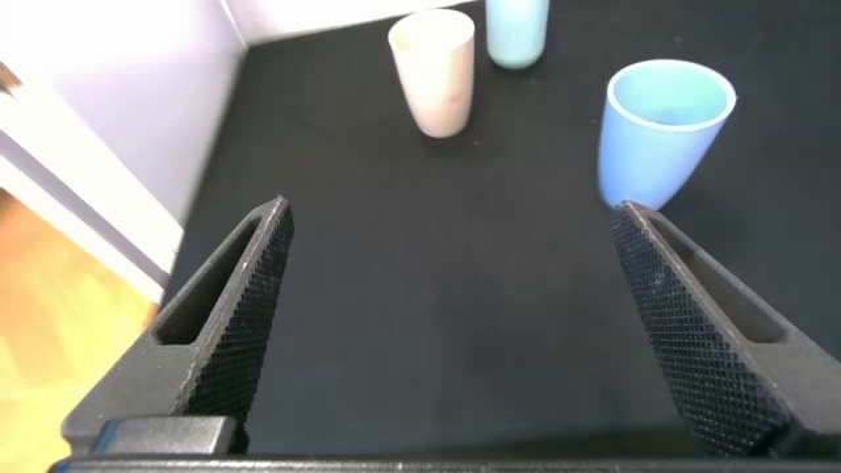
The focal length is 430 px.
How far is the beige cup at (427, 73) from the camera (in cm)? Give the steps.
True size ≈ 7.3 cm
Endpoints: (398, 73), (473, 73)
Size in the image = 473 - 398 = 75 px
Depth = focal length * true size / size in the image = 430 * 7.3 / 75 = 41.9 cm
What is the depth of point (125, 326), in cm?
140.3
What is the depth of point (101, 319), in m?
1.439
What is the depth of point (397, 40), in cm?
39.8
